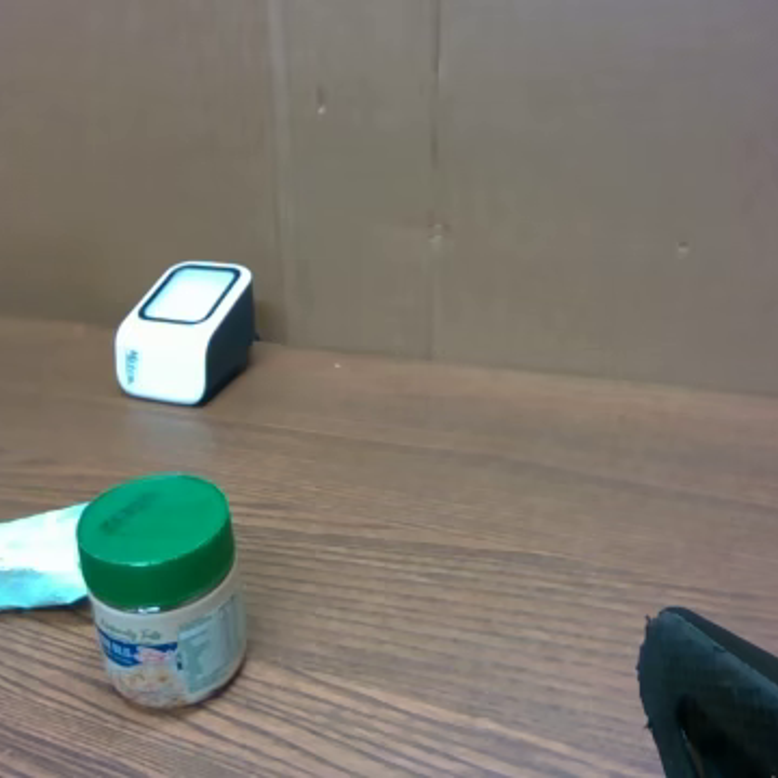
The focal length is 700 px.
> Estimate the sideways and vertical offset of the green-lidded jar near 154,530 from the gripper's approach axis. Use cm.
7 left; 11 down
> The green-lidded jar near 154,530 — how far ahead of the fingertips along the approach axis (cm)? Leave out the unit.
17
